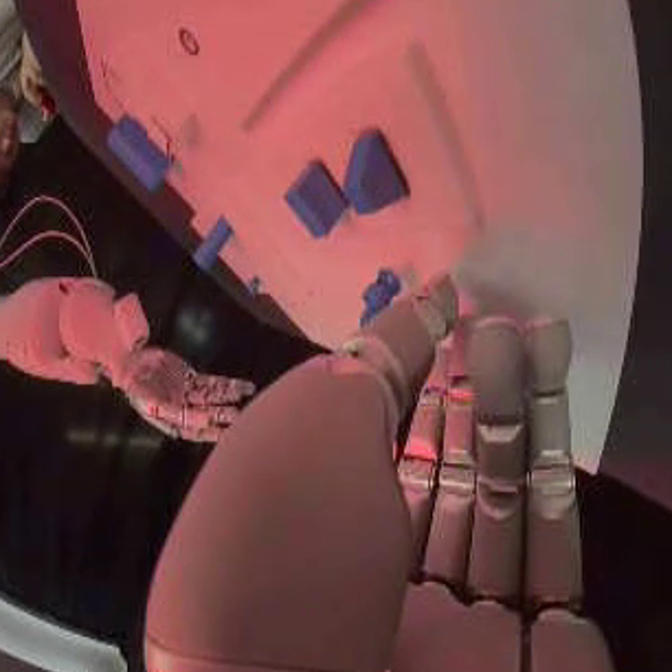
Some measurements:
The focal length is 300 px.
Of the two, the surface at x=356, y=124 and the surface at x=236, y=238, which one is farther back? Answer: It would be the surface at x=236, y=238.
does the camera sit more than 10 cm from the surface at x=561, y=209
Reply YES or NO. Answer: NO
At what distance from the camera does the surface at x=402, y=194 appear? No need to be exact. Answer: 9 cm, roughly.
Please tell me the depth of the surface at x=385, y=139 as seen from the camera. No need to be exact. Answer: Maybe 9 cm.
